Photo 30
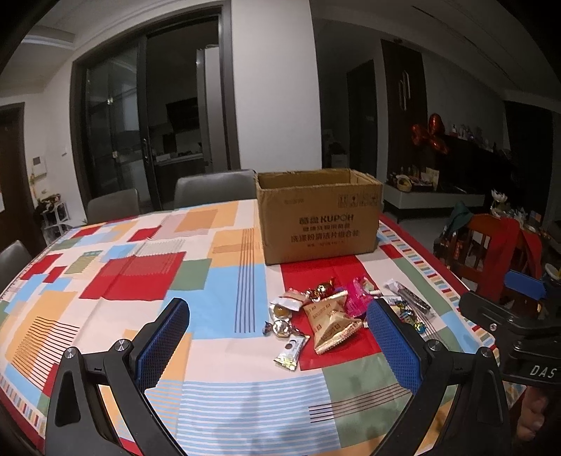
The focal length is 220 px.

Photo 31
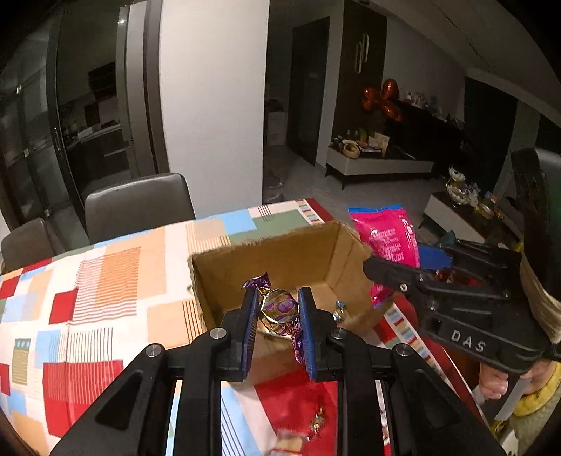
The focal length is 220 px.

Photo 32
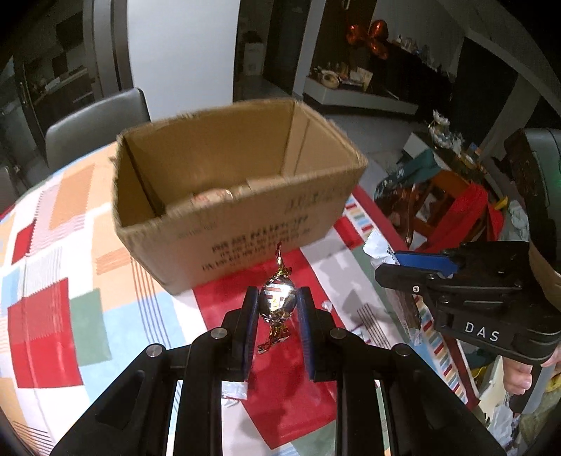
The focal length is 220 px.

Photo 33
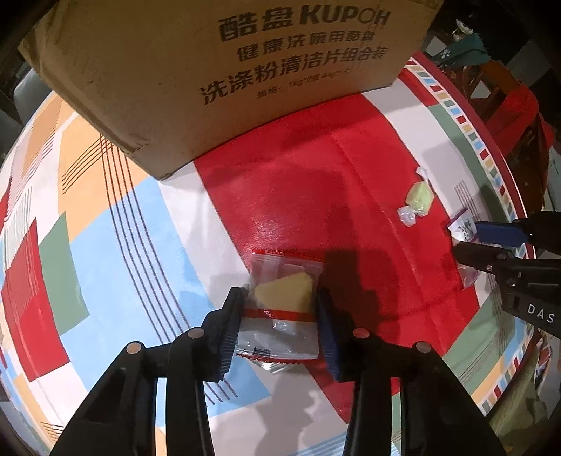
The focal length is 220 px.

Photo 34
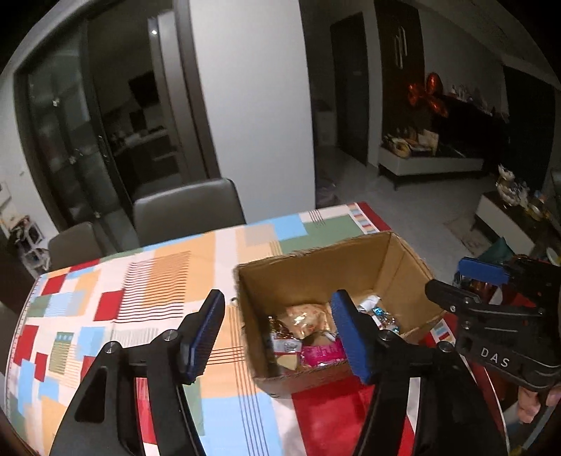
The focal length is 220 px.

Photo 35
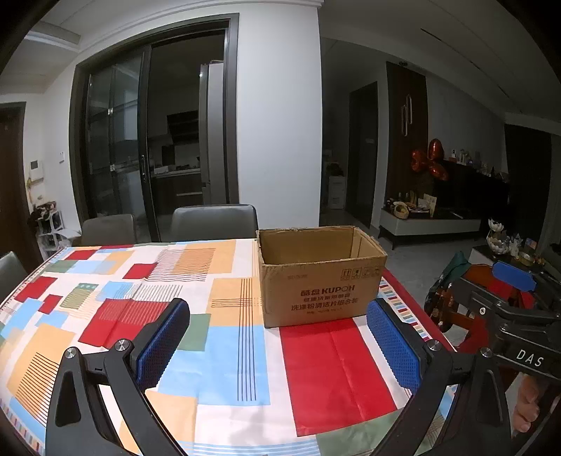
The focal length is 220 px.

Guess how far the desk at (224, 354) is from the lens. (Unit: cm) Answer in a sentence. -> From the viewpoint of this photo, the desk at (224, 354) is 34 centimetres away.
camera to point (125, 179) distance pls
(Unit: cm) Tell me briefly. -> The camera's distance to point (125, 179) comes out to 142 centimetres.
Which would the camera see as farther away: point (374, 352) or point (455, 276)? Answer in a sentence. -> Out of point (374, 352) and point (455, 276), the one further from the camera is point (455, 276).
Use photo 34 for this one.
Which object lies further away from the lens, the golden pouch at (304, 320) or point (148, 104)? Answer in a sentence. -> From the camera's viewpoint, the farther of the golden pouch at (304, 320) and point (148, 104) is point (148, 104).
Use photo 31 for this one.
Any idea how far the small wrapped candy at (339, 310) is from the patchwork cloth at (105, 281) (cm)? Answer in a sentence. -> A straight line from the small wrapped candy at (339, 310) to the patchwork cloth at (105, 281) would be 51 centimetres long.
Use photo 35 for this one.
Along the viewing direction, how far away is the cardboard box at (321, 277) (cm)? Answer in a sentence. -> Seen from the camera, the cardboard box at (321, 277) lies at a depth of 36 centimetres.
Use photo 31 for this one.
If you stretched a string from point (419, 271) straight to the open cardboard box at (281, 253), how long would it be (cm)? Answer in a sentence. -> Measured point to point, point (419, 271) and the open cardboard box at (281, 253) are 22 centimetres apart.
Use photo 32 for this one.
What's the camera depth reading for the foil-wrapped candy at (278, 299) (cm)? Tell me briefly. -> The foil-wrapped candy at (278, 299) sits 11 centimetres from the camera.
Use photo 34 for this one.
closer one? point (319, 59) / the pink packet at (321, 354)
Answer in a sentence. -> Of point (319, 59) and the pink packet at (321, 354), the shallower in depth is the pink packet at (321, 354).
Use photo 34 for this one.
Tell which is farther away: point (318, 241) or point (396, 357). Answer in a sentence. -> In terms of distance to the camera, between point (318, 241) and point (396, 357) the larger belongs to point (318, 241).
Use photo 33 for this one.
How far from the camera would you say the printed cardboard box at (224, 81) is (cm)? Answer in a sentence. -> The depth at the printed cardboard box at (224, 81) is 8 centimetres.
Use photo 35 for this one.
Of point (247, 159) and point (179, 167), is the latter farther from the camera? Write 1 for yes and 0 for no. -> 1
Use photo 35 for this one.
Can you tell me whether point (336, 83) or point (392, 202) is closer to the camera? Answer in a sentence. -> Of point (336, 83) and point (392, 202), the lower depth value goes to point (392, 202).
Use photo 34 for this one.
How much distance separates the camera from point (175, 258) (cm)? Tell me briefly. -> Along the camera's viewing axis, point (175, 258) is 52 centimetres out.
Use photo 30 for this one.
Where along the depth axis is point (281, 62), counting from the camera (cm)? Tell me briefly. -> The depth of point (281, 62) is 114 centimetres.
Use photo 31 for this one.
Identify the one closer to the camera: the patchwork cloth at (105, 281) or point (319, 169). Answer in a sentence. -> Between point (319, 169) and the patchwork cloth at (105, 281), the nearer to the camera turns out to be the patchwork cloth at (105, 281).
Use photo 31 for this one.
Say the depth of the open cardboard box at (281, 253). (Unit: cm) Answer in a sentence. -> The camera is separated from the open cardboard box at (281, 253) by 31 centimetres.
